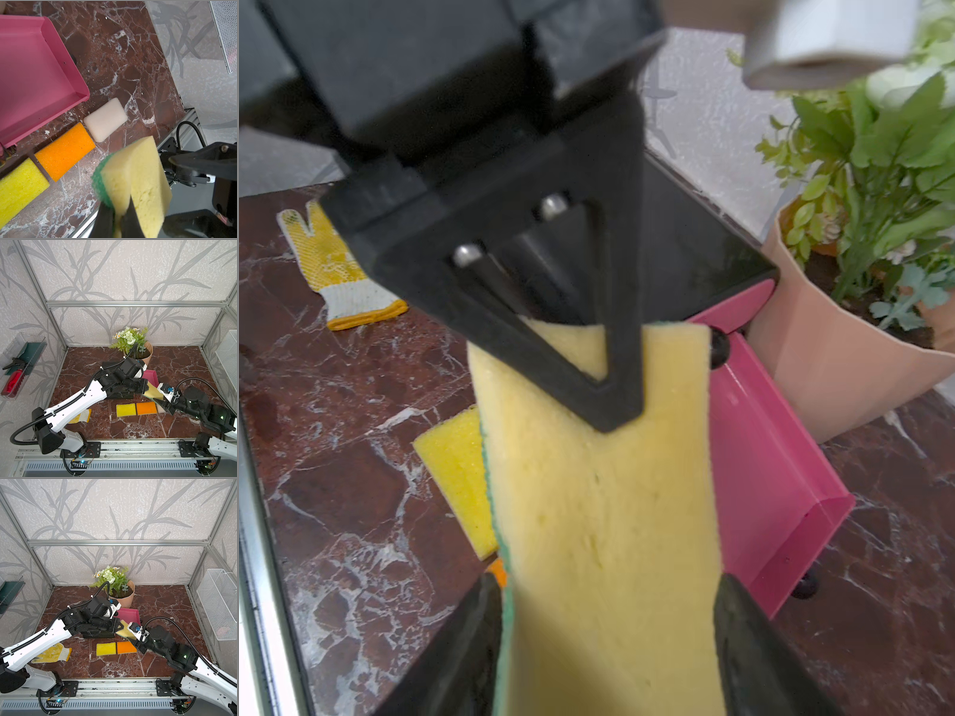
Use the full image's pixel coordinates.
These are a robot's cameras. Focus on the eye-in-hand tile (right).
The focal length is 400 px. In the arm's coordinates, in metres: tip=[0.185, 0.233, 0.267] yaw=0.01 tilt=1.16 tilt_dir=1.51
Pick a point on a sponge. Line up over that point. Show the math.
Sponge: at (602, 496)
Spot straight below the gripper: (600, 599)
Gap right in the image ≈ -0.001 m
Gap up in the image ≈ 0.023 m
Image right, in the arm's axes = (cos(yaw), sin(yaw)) = (cos(0.01), sin(0.01)) = (1.000, 0.010)
Image up, in the arm's axes = (-sin(yaw), cos(yaw)) = (-0.010, 1.000)
Move = gap right × image right + gap up × image up = -0.001 × (1.000, 0.010) + 0.023 × (-0.010, 1.000) = (-0.001, 0.023) m
Target = tip + move = (0.185, 0.233) + (-0.001, 0.023) = (0.184, 0.256) m
Length of the move = √((-0.001)² + 0.023²) = 0.023 m
Already lined up (within 0.02 m)? 0.023 ≥ 0.02, so no
